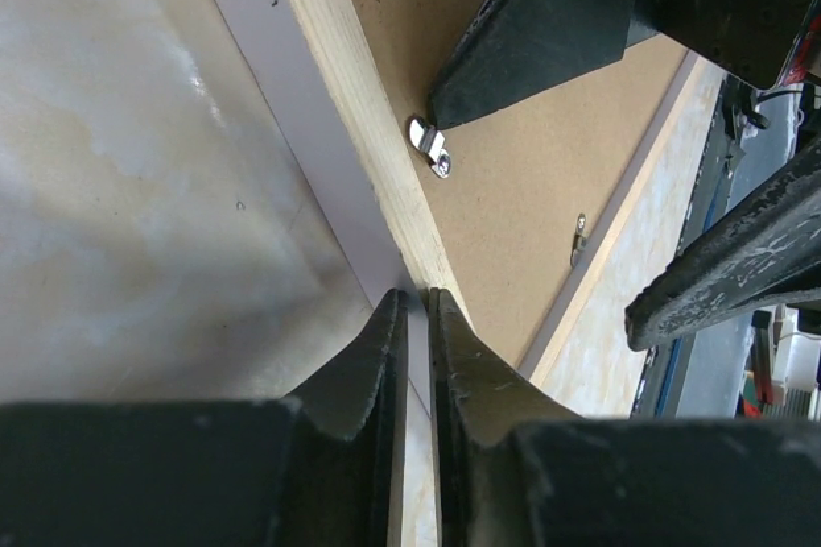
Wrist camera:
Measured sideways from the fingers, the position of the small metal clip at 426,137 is 0.2 cm right.
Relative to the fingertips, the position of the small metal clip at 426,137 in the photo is higher.
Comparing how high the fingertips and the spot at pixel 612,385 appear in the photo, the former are higher.
